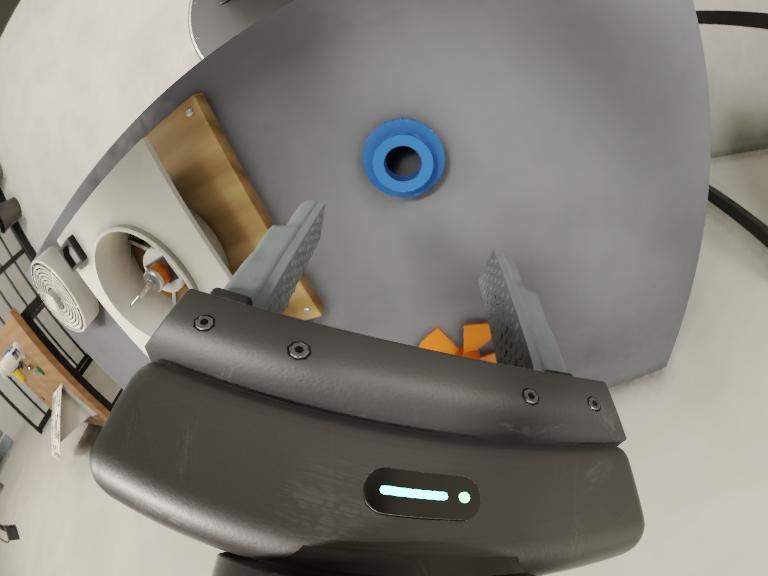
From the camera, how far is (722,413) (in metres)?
0.29

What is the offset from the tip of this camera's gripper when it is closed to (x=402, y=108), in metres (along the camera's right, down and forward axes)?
(0.005, -0.126, 0.087)

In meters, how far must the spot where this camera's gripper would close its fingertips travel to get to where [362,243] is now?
0.17

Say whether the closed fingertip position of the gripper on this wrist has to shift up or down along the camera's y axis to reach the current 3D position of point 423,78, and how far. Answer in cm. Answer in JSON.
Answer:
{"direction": "up", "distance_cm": 14.7}

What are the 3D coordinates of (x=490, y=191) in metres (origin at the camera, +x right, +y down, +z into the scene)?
(0.097, -0.088, 0.275)

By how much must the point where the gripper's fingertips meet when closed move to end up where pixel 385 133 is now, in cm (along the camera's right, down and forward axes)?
(-0.9, -10.2, 8.7)

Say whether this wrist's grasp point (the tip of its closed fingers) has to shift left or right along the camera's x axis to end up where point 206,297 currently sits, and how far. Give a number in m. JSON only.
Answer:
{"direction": "left", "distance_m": 0.050}

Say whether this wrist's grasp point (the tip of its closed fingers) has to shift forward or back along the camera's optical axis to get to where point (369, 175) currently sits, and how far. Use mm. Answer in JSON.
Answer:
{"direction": "forward", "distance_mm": 110}

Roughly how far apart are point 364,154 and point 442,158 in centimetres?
6.4

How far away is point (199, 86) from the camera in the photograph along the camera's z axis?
0.743ft

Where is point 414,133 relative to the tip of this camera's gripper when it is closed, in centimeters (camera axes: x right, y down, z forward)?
(1.4, -10.1, 8.5)

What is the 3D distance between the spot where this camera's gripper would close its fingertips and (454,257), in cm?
18.1

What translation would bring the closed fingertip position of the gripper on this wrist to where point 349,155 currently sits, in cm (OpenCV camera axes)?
(-4.1, -9.5, 11.6)

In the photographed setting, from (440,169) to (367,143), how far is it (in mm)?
64

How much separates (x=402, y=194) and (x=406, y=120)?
0.06 metres

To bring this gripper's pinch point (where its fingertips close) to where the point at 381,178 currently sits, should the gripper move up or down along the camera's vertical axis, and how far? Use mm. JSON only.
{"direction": "up", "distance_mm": 66}

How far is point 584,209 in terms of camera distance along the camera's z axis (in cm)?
27.2

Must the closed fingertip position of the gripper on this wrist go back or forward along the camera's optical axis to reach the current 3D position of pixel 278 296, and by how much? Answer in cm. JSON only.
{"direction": "back", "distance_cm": 5.3}

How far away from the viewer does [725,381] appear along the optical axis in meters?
0.32

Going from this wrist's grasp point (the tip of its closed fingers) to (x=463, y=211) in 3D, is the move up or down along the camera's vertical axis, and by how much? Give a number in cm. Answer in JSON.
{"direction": "up", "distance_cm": 5.0}
